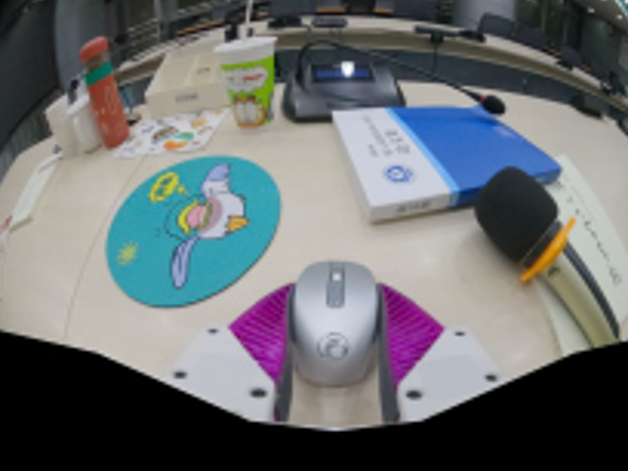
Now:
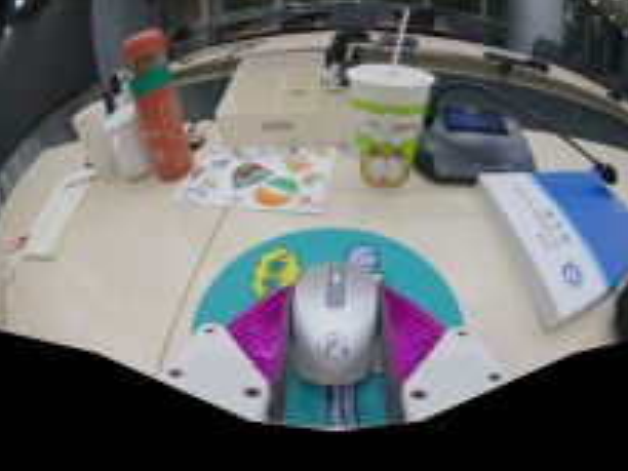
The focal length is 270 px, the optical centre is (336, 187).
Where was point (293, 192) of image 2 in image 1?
[189, 139]
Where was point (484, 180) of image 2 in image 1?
[335, 114]
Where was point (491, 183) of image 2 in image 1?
[339, 116]
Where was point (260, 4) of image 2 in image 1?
out of view
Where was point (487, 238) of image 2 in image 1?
[327, 156]
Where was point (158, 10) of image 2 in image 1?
[115, 12]
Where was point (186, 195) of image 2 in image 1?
[121, 153]
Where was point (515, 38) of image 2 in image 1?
[462, 15]
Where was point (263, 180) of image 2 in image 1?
[172, 135]
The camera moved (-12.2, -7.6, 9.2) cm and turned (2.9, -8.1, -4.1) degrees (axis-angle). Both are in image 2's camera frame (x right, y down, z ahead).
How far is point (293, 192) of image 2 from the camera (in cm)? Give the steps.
Same point in image 1: (189, 139)
Lens distortion: too large to triangulate
Depth by eye ~ 32.3 cm
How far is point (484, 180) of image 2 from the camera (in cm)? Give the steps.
Same point in image 1: (335, 114)
Lens distortion: too large to triangulate
Depth by eye ~ 29.6 cm
